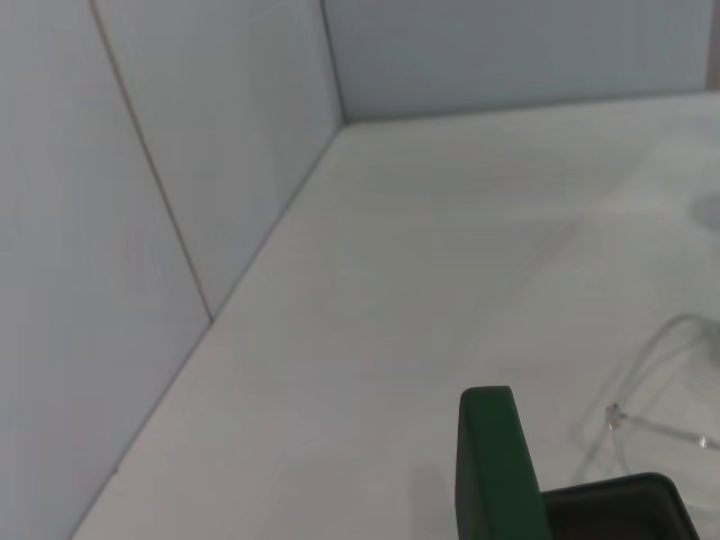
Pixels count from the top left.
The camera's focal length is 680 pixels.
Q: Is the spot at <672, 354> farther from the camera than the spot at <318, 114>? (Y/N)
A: N
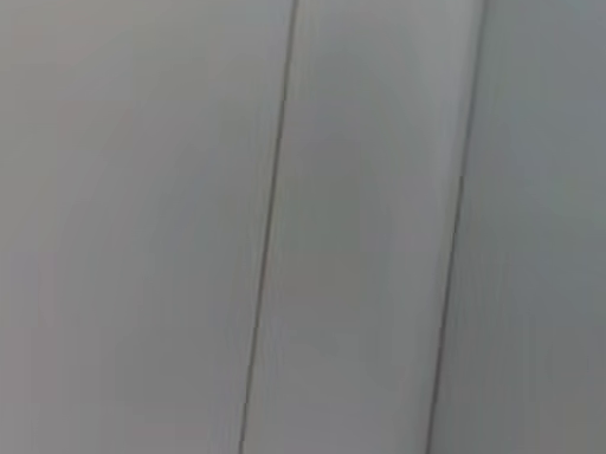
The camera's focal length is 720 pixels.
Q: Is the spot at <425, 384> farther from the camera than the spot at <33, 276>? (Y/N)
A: Y
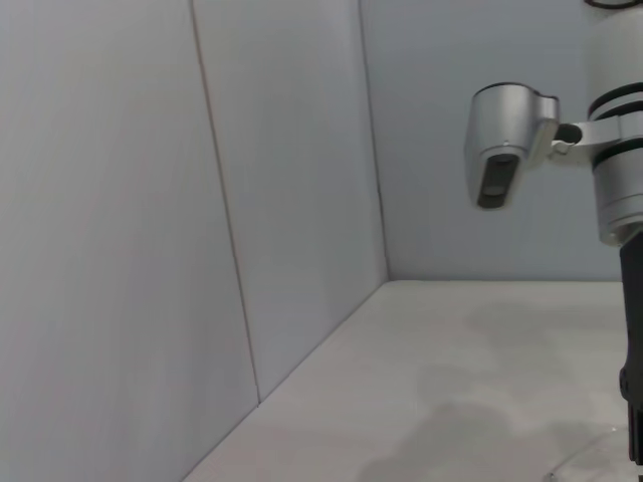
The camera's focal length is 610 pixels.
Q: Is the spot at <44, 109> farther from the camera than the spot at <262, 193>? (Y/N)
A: N
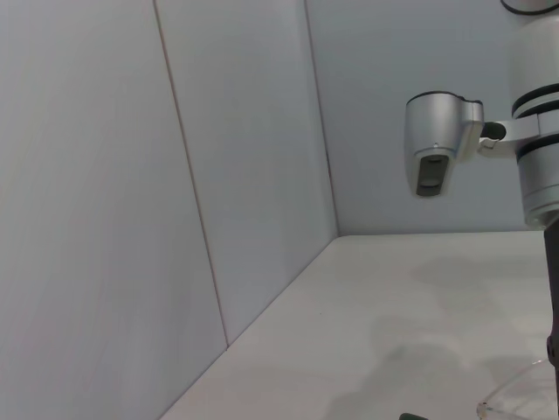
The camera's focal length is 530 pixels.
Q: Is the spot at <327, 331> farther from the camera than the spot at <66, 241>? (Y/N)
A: Y
